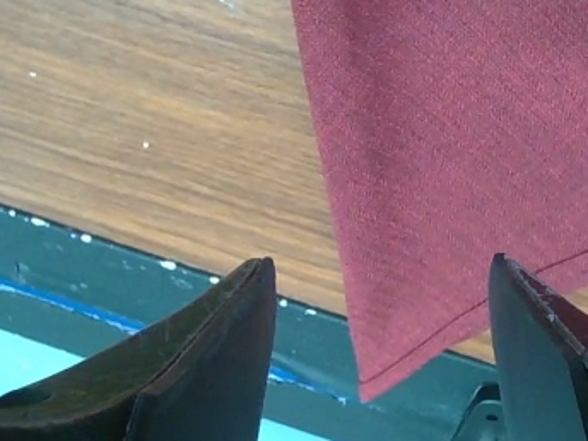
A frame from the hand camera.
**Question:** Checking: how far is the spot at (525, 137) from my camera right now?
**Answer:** 0.21 m.

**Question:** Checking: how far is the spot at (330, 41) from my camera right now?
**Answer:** 0.20 m.

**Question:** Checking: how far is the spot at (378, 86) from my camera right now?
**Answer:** 0.21 m.

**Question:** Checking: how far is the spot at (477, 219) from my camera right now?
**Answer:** 0.25 m.

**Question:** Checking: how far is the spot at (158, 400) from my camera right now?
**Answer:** 0.08 m.

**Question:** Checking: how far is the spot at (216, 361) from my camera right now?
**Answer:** 0.10 m.

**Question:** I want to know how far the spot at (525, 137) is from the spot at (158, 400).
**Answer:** 0.17 m.

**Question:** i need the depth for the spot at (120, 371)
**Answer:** 0.09 m.

